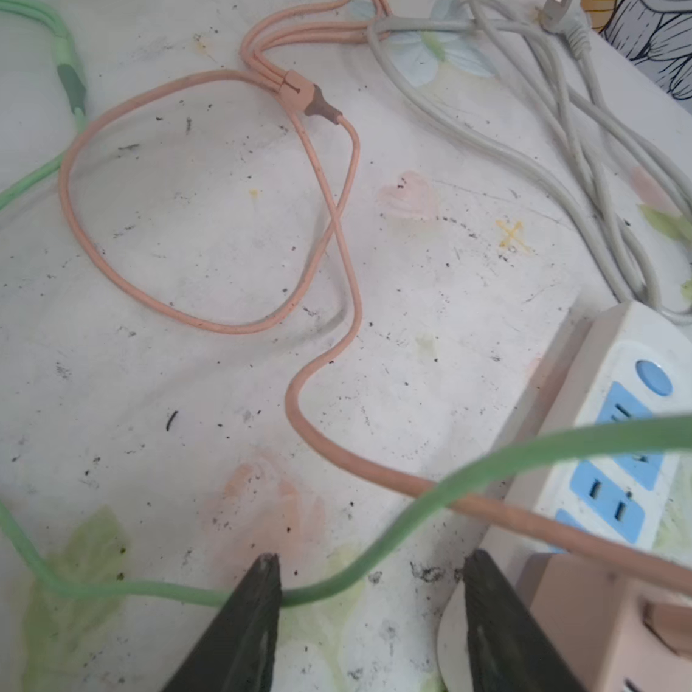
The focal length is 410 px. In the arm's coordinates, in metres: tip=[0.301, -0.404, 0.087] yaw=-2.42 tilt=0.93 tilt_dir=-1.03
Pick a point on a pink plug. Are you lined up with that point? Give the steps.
Pink plug: pixel (588, 618)
Going straight down, the gripper lands at: (327, 570)
Offset right in the picture ≈ 0.061 m
Offset up in the picture ≈ -0.010 m
Picture right, in the arm's axes = (cos(yaw), sin(yaw)) = (cos(-2.42), sin(-2.42)) = (-0.751, -0.661)
Picture up, in the arm's axes = (-sin(yaw), cos(yaw)) = (0.661, -0.751)
Move = offset right × picture right + offset up × picture up = 0.061 × (-0.751, -0.661) + (-0.010) × (0.661, -0.751) = (-0.052, -0.033) m
Goal = tip + move = (0.301, -0.404) + (-0.052, -0.033) = (0.249, -0.437) m
Length of the move = √((-0.052)² + (-0.033)²) = 0.062 m
Lined up (within 0.02 m)? 0.062 ≥ 0.02, so no
